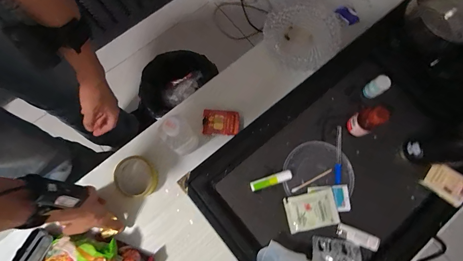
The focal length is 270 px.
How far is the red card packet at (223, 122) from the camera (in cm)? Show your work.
Edge pixels: (202, 122), (240, 122)
Physical size ~ 8.6 cm
Size in pixels = 240 - 202 = 38 px
Depth = focal length * physical size / size in pixels = 270 * 8.6 / 38 = 61.1 cm
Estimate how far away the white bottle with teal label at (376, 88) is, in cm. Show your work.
Edge pixels: (363, 96), (389, 78)
Physical size ~ 6.6 cm
Size in pixels = sqrt((389 - 363)**2 + (96 - 78)**2) = 32 px
Depth = focal length * physical size / size in pixels = 270 * 6.6 / 32 = 55.7 cm
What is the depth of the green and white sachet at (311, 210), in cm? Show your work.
Edge pixels: (286, 217), (336, 205)
Physical size ~ 10.0 cm
Size in pixels = sqrt((336 - 286)**2 + (217 - 205)**2) = 51 px
Depth = focal length * physical size / size in pixels = 270 * 10.0 / 51 = 52.9 cm
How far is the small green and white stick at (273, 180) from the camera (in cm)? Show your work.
Edge pixels: (250, 187), (292, 173)
Physical size ~ 8.8 cm
Size in pixels = sqrt((292 - 250)**2 + (187 - 173)**2) = 44 px
Depth = focal length * physical size / size in pixels = 270 * 8.8 / 44 = 54.0 cm
